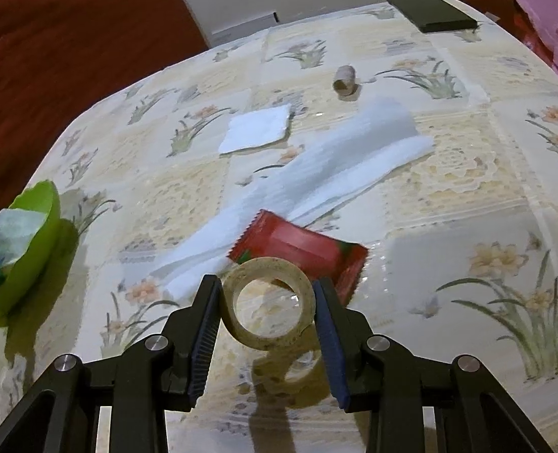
How far is the small cardboard tube at column 346, row 79 away from the long white sheet at column 315, row 176?
A) 52 millimeters
B) 13 millimeters
C) 26 millimeters
D) 104 millimeters
D
Where along the depth axis is the small cardboard tube at column 346, row 79, counting from the camera?
A) 232 millimeters
B) 360 millimeters
C) 149 millimeters
A
Estimate depth: the red wrapper at column 298, row 247.
A) 164 millimeters
B) 346 millimeters
C) 1546 millimeters
D) 731 millimeters
A
Answer this for the image: the small white square at column 257, row 129 closer to the camera than the long white sheet at column 315, row 176?
A) No
B) Yes
A
